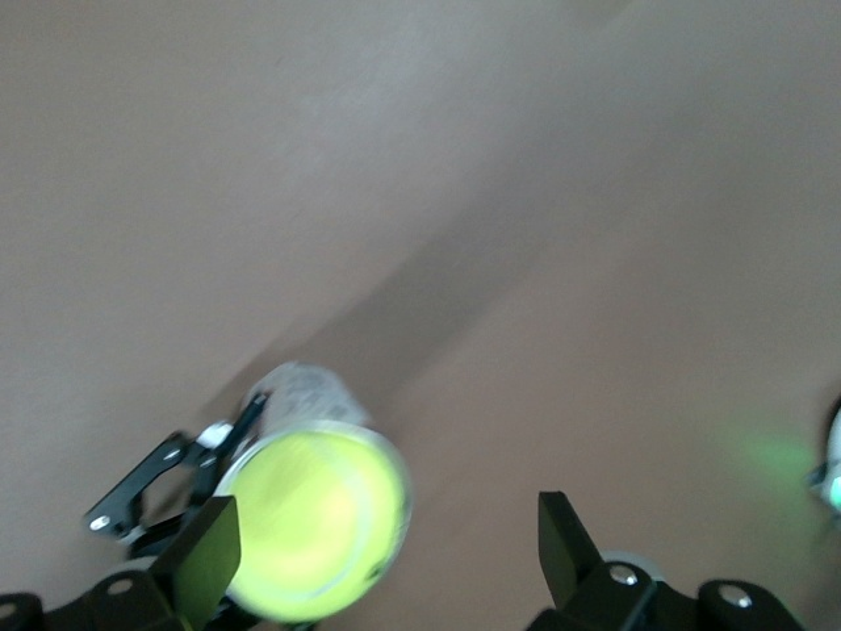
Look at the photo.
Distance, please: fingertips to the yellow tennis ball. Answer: 7.1 cm.
